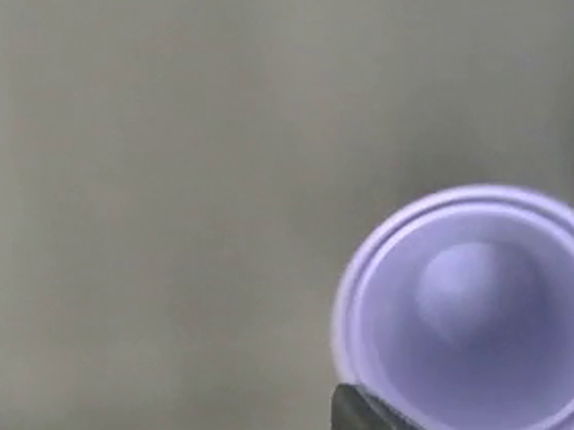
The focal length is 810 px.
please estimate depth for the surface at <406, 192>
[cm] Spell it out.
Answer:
forty centimetres
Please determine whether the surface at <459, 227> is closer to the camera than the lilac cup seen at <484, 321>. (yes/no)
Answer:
yes
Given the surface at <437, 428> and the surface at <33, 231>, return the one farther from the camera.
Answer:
the surface at <33, 231>
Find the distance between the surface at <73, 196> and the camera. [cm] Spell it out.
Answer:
forty-four centimetres
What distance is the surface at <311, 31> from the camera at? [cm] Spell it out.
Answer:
forty-one centimetres
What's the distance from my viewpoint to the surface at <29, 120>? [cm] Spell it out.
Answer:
forty-five centimetres
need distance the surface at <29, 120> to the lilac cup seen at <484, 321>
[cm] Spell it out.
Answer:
twenty-six centimetres
